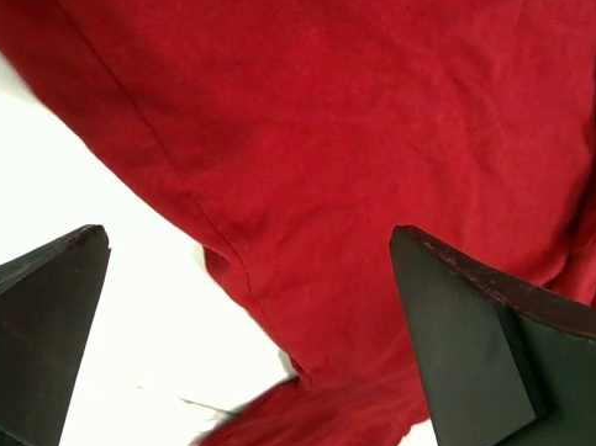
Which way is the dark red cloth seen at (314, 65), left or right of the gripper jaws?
Right
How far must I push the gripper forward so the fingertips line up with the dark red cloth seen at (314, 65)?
70 millimetres
